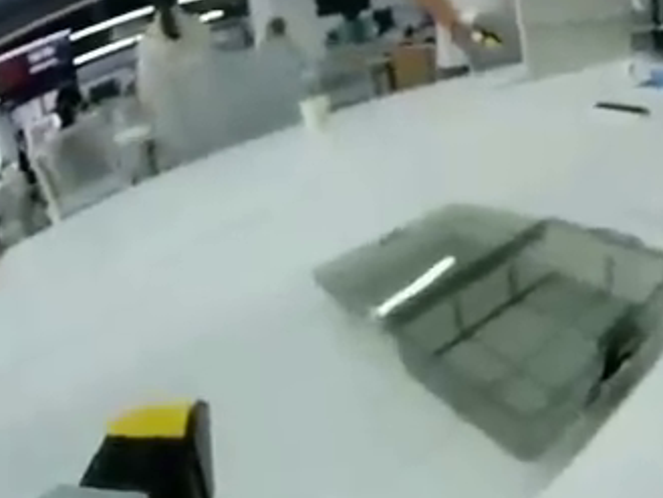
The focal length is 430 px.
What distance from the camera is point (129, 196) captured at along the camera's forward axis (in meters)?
0.98

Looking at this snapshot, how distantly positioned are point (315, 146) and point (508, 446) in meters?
0.78

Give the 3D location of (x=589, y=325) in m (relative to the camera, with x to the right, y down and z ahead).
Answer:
(0.173, 0.056, 0.252)

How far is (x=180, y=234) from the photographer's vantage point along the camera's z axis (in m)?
0.63

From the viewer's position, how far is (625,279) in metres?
0.25

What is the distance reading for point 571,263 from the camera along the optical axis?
0.30 meters

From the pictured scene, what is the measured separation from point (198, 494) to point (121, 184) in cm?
224.0

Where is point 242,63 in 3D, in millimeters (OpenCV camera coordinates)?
(-311, -572, 1264)

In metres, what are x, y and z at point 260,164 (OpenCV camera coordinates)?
(-0.152, -0.171, 0.879)

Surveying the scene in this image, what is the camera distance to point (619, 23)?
1156 millimetres

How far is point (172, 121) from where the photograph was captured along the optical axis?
1.23 meters

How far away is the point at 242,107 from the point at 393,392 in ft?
3.98

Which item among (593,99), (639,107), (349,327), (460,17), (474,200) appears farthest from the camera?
(460,17)

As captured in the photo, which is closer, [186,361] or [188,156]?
[186,361]

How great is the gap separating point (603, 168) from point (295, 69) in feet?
3.65

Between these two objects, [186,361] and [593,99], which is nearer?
[186,361]

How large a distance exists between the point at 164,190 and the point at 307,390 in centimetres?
76.1

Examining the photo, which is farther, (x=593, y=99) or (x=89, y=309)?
(x=593, y=99)

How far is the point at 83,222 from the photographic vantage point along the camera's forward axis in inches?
35.68

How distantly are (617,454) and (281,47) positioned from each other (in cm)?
140.0

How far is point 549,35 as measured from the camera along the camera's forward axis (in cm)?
104.8

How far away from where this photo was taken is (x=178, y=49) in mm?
2154

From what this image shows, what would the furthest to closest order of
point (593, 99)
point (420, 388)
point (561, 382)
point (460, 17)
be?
point (460, 17) > point (593, 99) > point (420, 388) > point (561, 382)
